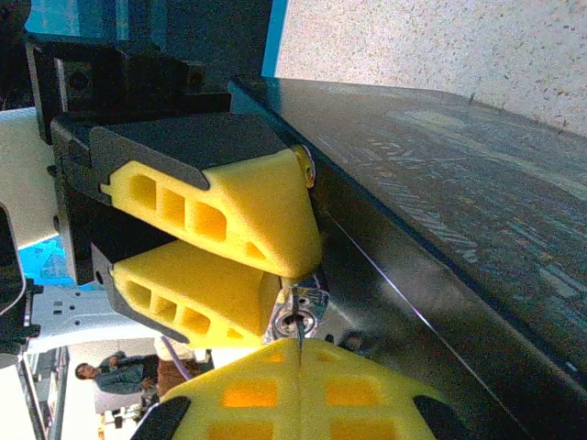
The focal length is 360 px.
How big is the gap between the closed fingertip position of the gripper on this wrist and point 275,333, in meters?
0.014

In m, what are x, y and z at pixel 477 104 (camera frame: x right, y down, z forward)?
(0.129, -0.084, 0.253)

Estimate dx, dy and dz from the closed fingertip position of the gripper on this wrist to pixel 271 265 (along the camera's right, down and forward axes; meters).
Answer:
(-0.008, -0.023, 0.006)

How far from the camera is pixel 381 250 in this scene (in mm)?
90

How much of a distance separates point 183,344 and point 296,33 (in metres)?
0.516

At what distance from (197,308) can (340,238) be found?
54mm

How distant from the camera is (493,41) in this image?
25.1 centimetres

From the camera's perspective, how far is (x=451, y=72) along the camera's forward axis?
0.284 metres

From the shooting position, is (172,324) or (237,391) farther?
(172,324)

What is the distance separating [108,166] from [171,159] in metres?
0.024

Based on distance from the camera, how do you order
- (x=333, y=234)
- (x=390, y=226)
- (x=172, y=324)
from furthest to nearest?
(x=172, y=324) → (x=333, y=234) → (x=390, y=226)

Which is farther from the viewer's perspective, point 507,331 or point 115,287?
point 115,287

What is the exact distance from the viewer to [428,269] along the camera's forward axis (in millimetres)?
78

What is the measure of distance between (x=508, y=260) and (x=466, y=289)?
0.017 m

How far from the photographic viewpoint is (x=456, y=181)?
0.378 ft

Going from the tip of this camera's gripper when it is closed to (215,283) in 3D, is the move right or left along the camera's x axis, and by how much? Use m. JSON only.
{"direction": "left", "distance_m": 0.030}

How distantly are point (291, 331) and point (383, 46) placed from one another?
33.9cm

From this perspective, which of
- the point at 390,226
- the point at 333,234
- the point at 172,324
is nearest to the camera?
the point at 390,226

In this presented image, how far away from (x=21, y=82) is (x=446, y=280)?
0.195 m

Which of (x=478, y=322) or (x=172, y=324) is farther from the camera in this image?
(x=172, y=324)

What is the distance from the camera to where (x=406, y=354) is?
0.285 feet

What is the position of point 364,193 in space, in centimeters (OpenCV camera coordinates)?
(1.9, -0.8, 9.6)

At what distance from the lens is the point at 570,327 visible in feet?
0.213

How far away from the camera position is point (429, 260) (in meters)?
0.078

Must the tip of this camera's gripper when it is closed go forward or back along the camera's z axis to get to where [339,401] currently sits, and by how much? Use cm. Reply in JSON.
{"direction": "back", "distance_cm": 2.1}

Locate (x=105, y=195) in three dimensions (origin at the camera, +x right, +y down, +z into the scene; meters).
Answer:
(-0.059, -0.009, 0.110)

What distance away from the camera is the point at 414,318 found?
0.083 m
